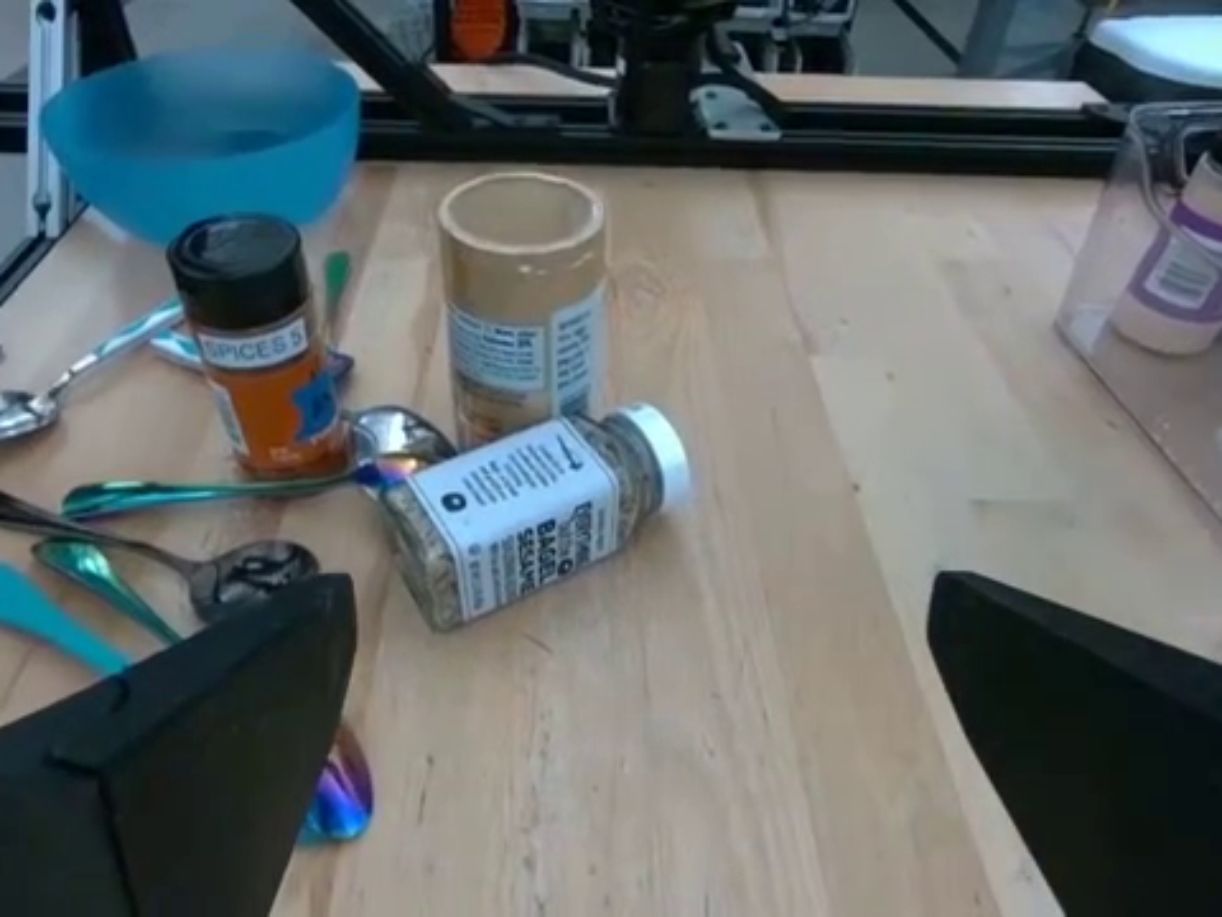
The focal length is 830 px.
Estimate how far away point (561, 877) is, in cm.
23.2
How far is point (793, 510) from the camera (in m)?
0.335
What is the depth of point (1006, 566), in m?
0.316
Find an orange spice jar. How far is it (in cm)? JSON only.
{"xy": [243, 345], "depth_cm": 28.0}
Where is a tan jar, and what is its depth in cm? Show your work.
Location: (518, 304)
Edge pixels: (517, 171), (538, 420)
Span in pixels = √((538 - 517)² + (420 - 171)²) = 250 px
Physical span ≈ 9.0 cm
Depth = focal length × physical span / span in pixels = 830 × 9.0 / 250 = 29.9 cm
